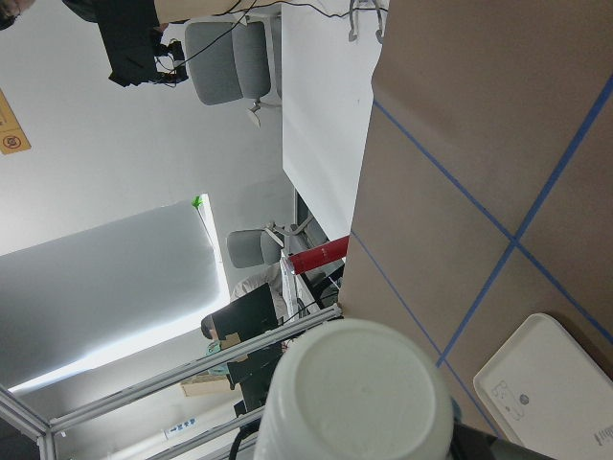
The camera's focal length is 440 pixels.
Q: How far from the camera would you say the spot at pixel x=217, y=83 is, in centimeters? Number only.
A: 245.9
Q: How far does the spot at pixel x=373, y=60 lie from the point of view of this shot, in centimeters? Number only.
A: 103.2
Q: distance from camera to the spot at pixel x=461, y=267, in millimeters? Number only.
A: 801
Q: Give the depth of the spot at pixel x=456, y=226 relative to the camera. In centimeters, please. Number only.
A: 77.7
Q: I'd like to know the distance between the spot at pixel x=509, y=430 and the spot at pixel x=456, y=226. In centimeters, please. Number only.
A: 39.5
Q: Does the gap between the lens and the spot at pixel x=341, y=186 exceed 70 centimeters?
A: Yes
